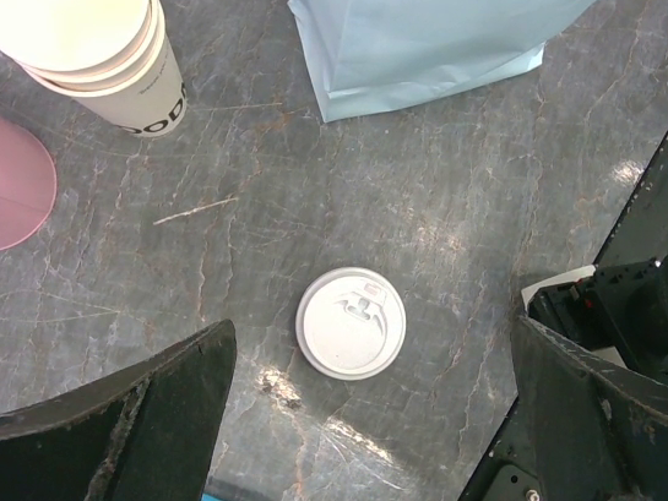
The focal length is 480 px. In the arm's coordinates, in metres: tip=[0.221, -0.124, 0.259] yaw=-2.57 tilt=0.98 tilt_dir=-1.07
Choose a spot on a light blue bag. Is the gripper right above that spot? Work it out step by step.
Light blue bag: pixel (392, 42)
Where the gripper would land: (349, 321)
Offset right in the image: about 0.023 m
Offset up in the image: about 0.167 m
Image right, in the arm's axes = (cos(yaw), sin(yaw)) = (cos(-2.57), sin(-2.57)) = (-0.841, -0.541)
Image up, in the arm's axes = (-sin(yaw), cos(yaw)) = (0.541, -0.841)
Move = offset right * image right + offset up * image up = 0.023 * (-0.841, -0.541) + 0.167 * (0.541, -0.841) = (0.071, -0.153) m
Goal = tip + move = (0.221, -0.124) + (0.071, -0.153) = (0.292, -0.277) m
Length of the move = sqrt(0.071^2 + (-0.153)^2) = 0.169 m
Lined up (within 0.02 m)? 0.169 >= 0.02, so no
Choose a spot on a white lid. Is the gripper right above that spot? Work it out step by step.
White lid: pixel (352, 311)
Where the gripper would land: (349, 321)
Offset right in the image: about 0.003 m
Offset up in the image: about 0.008 m
Image right, in the arm's axes = (cos(yaw), sin(yaw)) = (cos(-2.57), sin(-2.57)) = (-0.841, -0.541)
Image up, in the arm's axes = (-sin(yaw), cos(yaw)) = (0.541, -0.841)
Move = offset right * image right + offset up * image up = 0.003 * (-0.841, -0.541) + 0.008 * (0.541, -0.841) = (0.002, -0.008) m
Goal = tip + move = (0.221, -0.124) + (0.002, -0.008) = (0.223, -0.132) m
Length of the move = sqrt(0.002^2 + (-0.008)^2) = 0.008 m
Lined up (within 0.02 m)? 0.008 < 0.02, so yes
